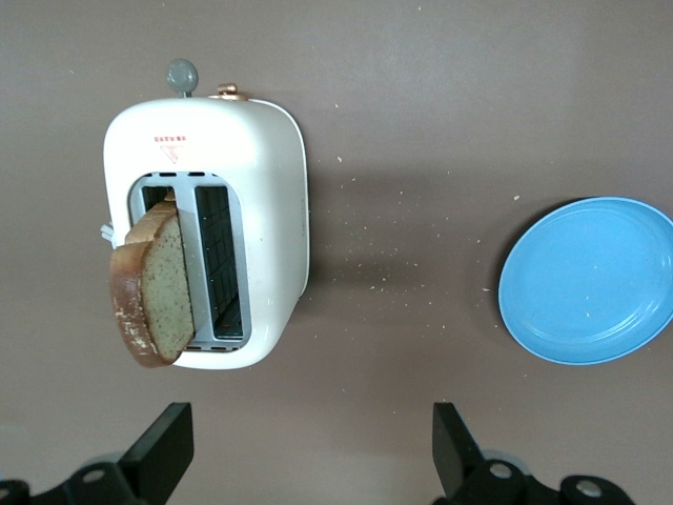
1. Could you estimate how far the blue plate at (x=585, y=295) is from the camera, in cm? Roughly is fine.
47 cm or so.
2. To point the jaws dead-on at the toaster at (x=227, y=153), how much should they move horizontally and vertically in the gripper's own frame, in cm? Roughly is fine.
The move is 7 cm left and 12 cm up.
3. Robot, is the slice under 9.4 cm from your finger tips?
no
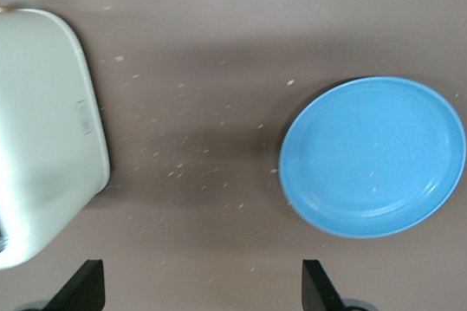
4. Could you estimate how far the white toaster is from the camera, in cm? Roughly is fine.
28 cm or so.
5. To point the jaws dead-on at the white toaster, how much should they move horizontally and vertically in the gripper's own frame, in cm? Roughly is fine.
The move is 16 cm left and 3 cm up.
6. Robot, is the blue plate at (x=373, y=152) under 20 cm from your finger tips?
no
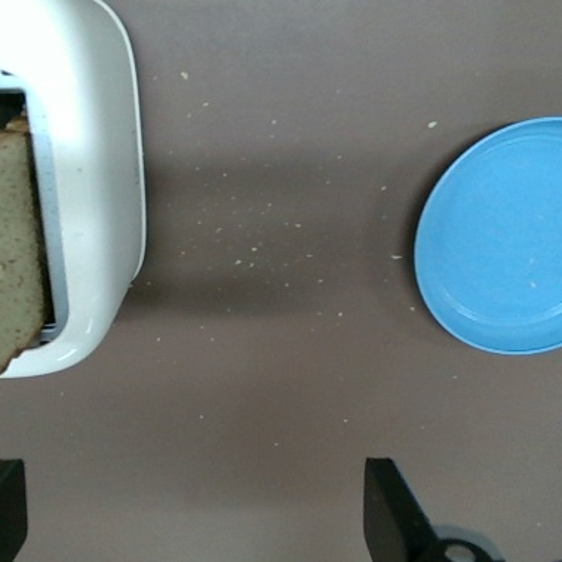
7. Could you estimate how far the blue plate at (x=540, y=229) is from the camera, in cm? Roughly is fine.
48 cm or so.
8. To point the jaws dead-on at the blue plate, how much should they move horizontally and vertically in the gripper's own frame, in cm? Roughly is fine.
The move is 27 cm right and 6 cm up.
